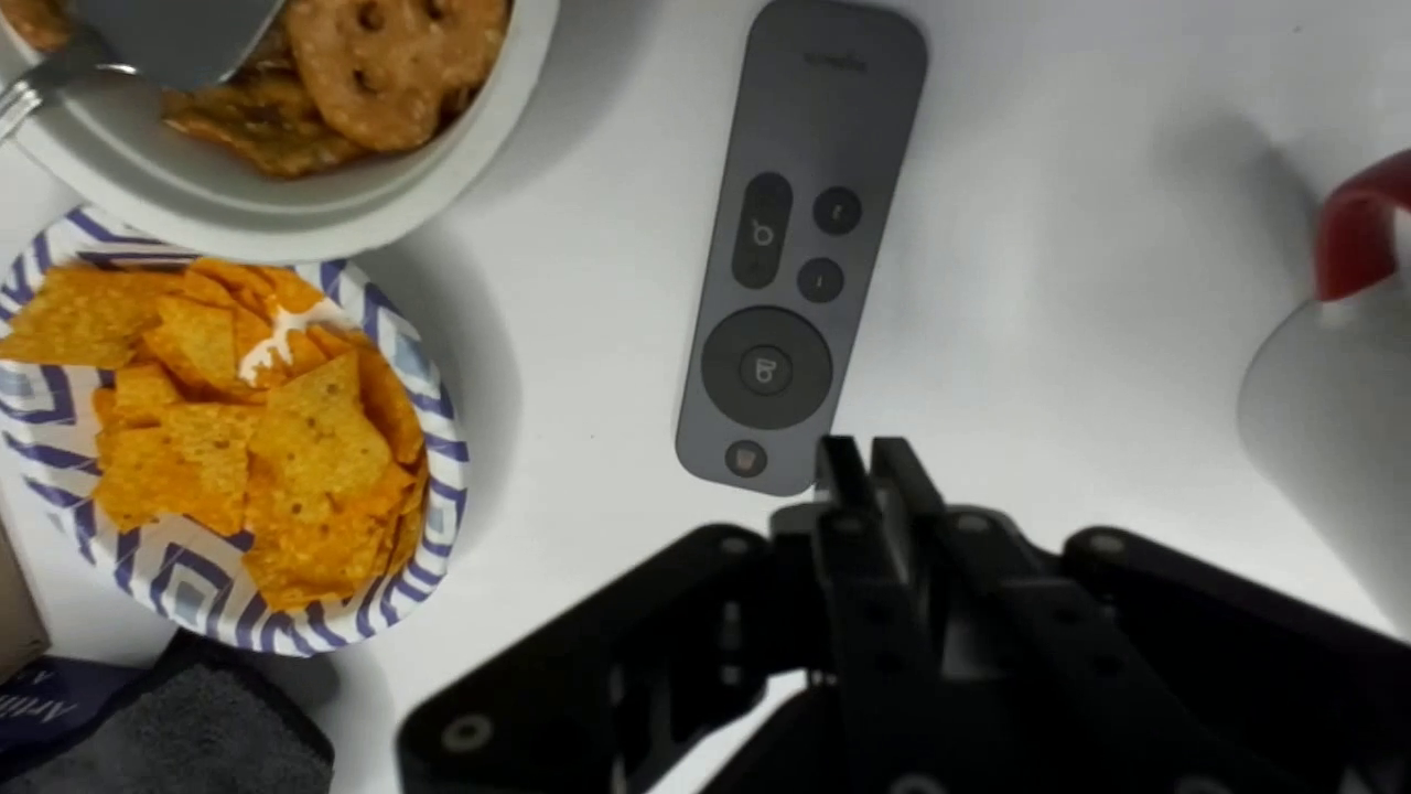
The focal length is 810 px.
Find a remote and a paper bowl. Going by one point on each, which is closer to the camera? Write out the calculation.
Remote: pixel (835, 53), depth ≈ 20.8 cm
Paper bowl: pixel (169, 564), depth ≈ 27.3 cm
Comparison: 20.8 < 27.3
Answer: remote
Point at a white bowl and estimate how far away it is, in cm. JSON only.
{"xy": [159, 178], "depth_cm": 19.5}
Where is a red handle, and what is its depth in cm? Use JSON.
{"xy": [1354, 255], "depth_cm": 18.9}
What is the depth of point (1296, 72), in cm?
19.9
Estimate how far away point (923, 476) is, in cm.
14.7
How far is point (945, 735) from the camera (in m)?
0.076
